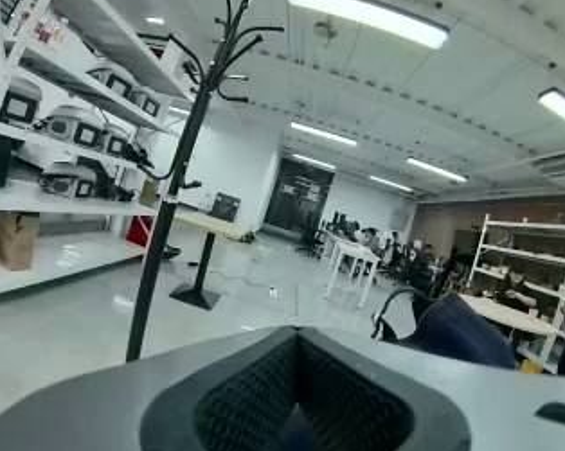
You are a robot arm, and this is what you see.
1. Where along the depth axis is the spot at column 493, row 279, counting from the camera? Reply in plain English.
Its depth is about 13.3 ft.
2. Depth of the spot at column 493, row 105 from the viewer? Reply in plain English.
Somewhere near 7.9 ft.
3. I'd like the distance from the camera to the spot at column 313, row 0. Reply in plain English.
About 4.9 ft from the camera.
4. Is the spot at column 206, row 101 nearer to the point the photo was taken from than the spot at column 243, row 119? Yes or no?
Yes
